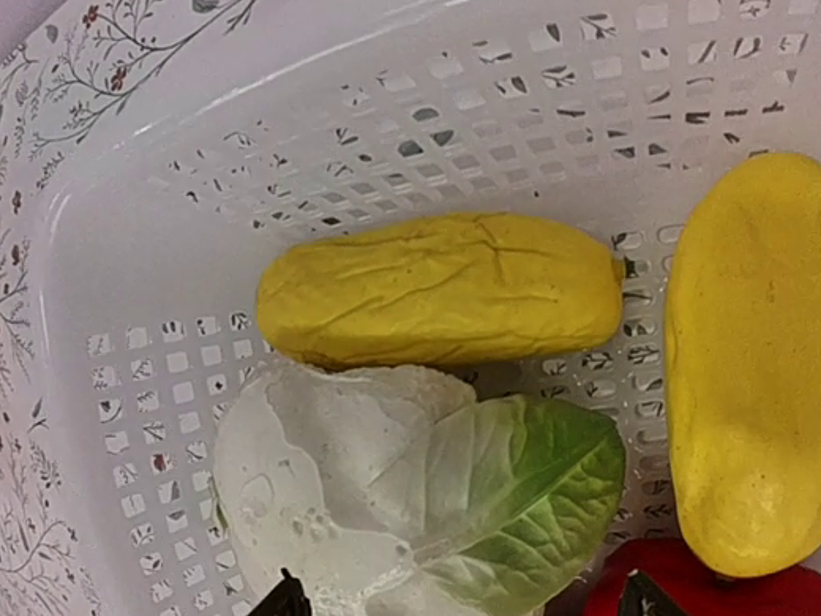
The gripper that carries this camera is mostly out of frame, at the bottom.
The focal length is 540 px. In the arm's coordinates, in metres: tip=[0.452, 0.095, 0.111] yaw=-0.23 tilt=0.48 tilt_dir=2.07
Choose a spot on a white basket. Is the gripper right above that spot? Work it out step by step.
White basket: pixel (584, 89)
Spot straight below the gripper: (499, 540)
Offset right in the picture: about 0.020 m
Offset up in the picture: about 0.101 m
Picture right, in the arm's axes = (cos(yaw), sin(yaw)) = (cos(-0.23), sin(-0.23)) = (0.974, -0.228)
Picture up, in the arm's axes = (-sin(yaw), cos(yaw)) = (0.228, 0.974)
Move = offset right * picture right + offset up * picture up = 0.020 * (0.974, -0.228) + 0.101 * (0.228, 0.974) = (0.043, 0.094) m
Target = tip + move = (0.452, 0.095) + (0.043, 0.094) = (0.495, 0.189) m
Distance to move = sqrt(0.043^2 + 0.094^2) = 0.103 m
Lined up (within 0.02 m)? 0.103 >= 0.02, so no
